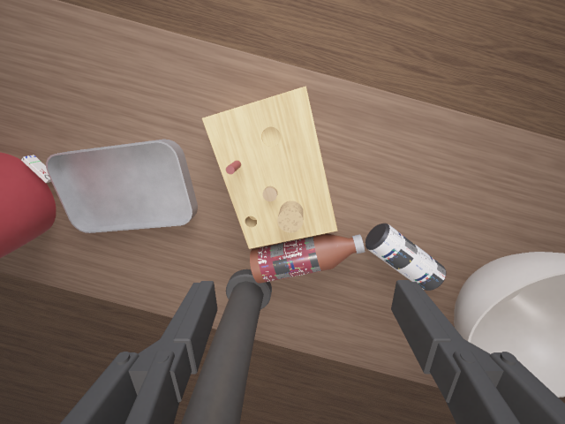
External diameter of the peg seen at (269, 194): 21 millimeters
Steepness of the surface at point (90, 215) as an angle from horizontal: 0 deg
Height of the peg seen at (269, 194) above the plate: 9 millimeters
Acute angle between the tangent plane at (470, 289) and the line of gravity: 20 deg
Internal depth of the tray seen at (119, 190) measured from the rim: 22 millimeters
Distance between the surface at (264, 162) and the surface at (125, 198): 282 millimeters
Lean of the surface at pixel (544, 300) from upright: 46 deg
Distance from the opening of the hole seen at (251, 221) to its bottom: 29 millimeters
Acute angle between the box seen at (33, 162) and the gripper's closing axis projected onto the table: 53 deg
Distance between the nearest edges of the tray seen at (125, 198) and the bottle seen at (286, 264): 118 millimeters
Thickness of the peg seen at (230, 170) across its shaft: 12 millimeters
